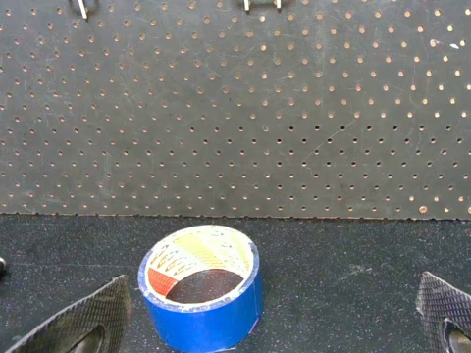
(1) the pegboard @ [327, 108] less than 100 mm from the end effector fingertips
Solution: no
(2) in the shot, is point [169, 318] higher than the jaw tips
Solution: No.
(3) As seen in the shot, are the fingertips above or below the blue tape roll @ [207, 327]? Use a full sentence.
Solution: The fingertips appear above the blue tape roll @ [207, 327] in the shot.
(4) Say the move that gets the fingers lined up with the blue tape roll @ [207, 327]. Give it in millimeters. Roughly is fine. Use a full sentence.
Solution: You point straight at the blue tape roll @ [207, 327] after moving 47 mm to the left and 119 mm down.
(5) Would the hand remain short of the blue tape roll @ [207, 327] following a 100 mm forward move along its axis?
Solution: no
